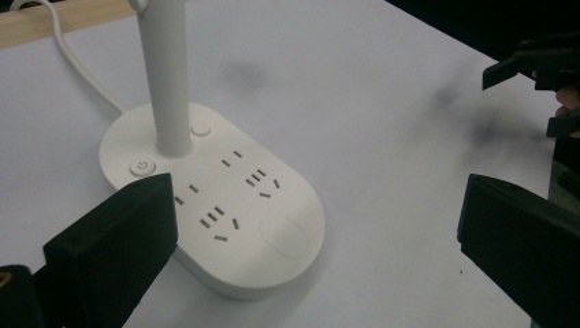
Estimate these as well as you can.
Say the depth of the point at (x=353, y=248). A rough figure will do.
Answer: The depth is 238 millimeters.
distance from camera to the point at (x=413, y=278)? A rough figure will do.
Answer: The camera is 235 millimeters from the point at (x=413, y=278).
Can you tell how far the point at (x=371, y=52) is from the camera? A rough figure will do.
Answer: About 426 millimeters.
From where this photo was taken, how far away is the point at (x=225, y=192)? A rough figure will do.
Answer: The point at (x=225, y=192) sits about 206 millimeters away.
